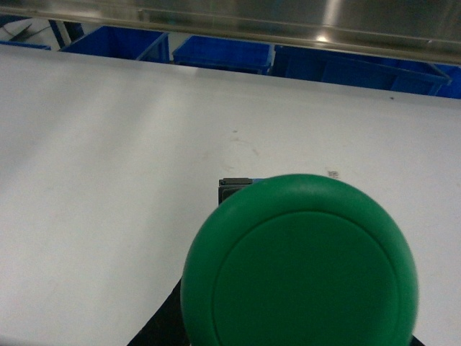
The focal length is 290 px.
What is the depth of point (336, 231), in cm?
6.4
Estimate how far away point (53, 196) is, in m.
0.356
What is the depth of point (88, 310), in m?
0.272
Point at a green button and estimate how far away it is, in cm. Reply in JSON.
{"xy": [298, 264], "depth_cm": 6.6}
